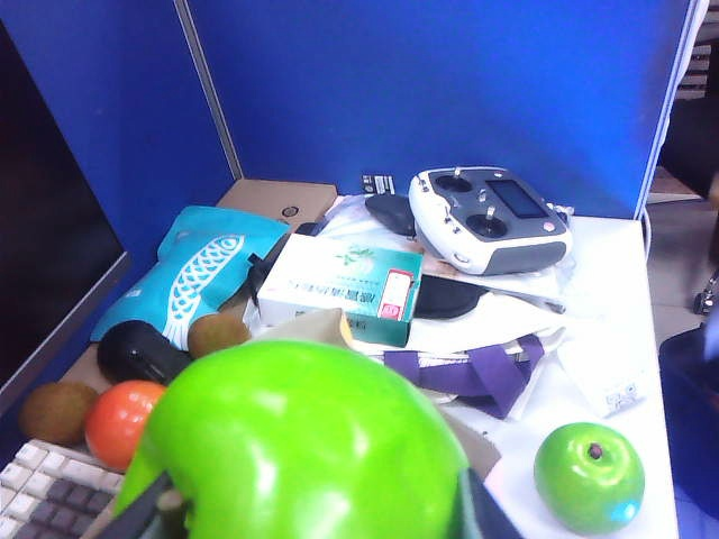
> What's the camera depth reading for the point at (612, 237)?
Seen from the camera, the point at (612, 237) lies at a depth of 65.1 cm.
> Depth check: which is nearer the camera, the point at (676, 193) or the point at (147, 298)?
In the depth comparison of the point at (676, 193) and the point at (147, 298), the closer one is the point at (147, 298).
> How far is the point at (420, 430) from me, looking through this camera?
The distance between the camera and the point at (420, 430) comes out to 9.1 cm.
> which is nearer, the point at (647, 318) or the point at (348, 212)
Of the point at (348, 212) and the point at (647, 318), the one nearer the lens is the point at (647, 318).
